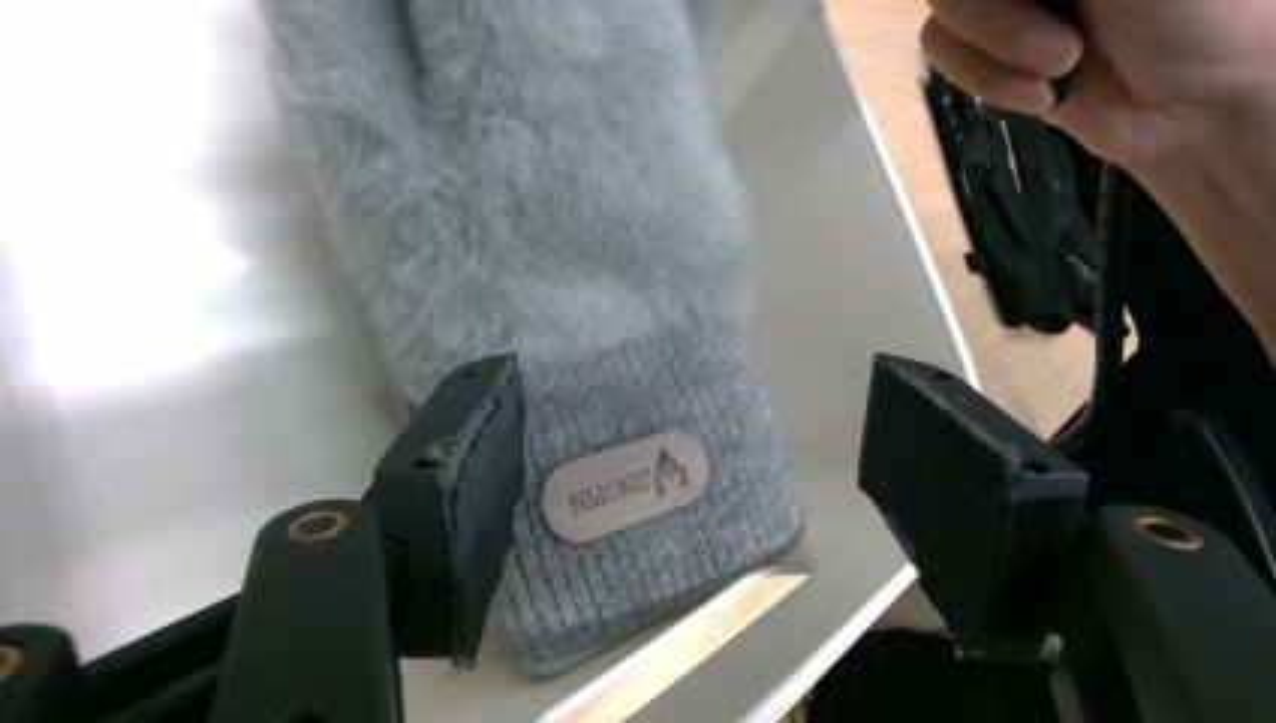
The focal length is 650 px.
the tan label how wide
roughly 18 millimetres
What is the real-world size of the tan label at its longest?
roughly 42 millimetres
